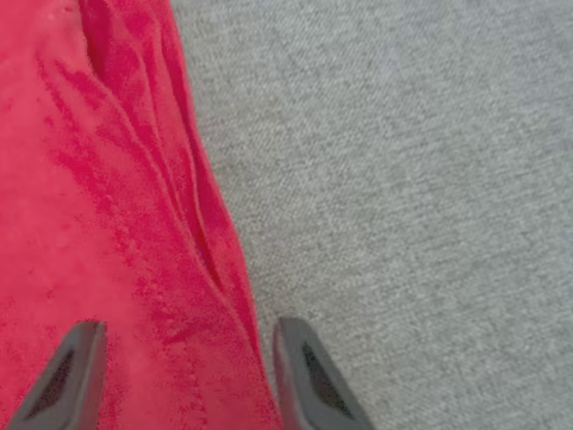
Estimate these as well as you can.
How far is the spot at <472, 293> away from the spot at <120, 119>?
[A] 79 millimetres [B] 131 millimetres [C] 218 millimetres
[A]
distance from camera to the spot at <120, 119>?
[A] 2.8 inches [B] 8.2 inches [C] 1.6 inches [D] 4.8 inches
[D]
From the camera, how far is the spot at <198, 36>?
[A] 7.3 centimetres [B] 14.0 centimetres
[B]
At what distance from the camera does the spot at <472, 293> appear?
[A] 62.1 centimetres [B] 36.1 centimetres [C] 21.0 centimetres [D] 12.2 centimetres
[D]
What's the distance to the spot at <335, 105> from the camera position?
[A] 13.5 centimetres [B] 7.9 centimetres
[A]
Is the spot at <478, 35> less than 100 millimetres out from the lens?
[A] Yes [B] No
[B]
